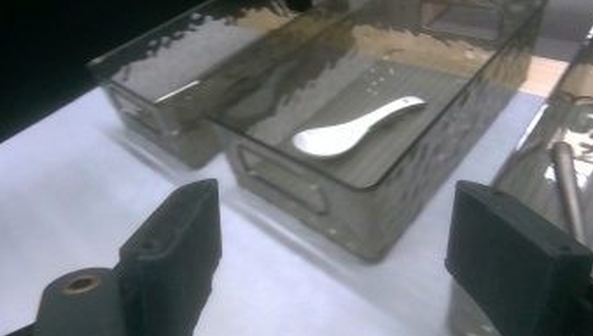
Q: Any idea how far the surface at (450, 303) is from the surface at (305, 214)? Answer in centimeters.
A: That's roughly 11.2 cm.
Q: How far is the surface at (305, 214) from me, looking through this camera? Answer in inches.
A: It's 10.7 in away.
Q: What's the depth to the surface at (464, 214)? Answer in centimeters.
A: Maybe 8.9 cm.
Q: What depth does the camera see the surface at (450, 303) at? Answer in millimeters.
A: 203 mm from the camera.
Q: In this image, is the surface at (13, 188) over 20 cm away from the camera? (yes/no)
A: Yes.
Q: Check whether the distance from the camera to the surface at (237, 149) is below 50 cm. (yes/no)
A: Yes.
